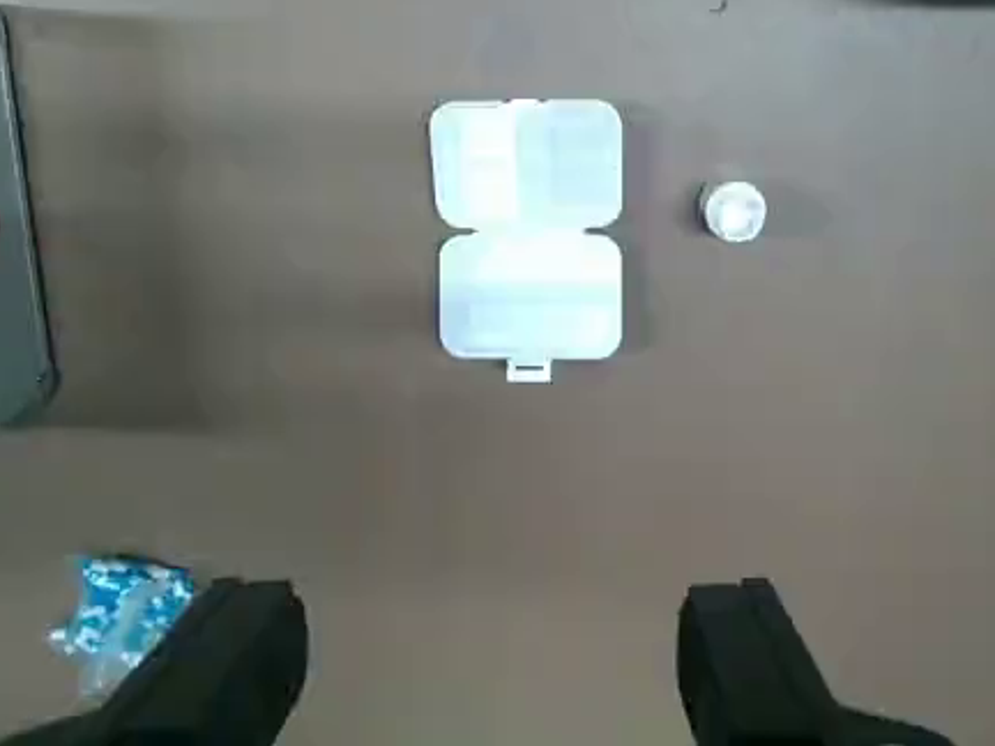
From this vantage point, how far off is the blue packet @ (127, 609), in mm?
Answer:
It's about 608 millimetres away.
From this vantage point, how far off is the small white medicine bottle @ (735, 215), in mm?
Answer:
It's about 484 millimetres away.
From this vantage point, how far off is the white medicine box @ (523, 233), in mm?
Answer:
It's about 533 millimetres away.
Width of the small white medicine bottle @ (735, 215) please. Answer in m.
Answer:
It's about 0.038 metres across.
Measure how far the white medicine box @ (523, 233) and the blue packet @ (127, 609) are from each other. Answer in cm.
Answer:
About 37.9 centimetres.
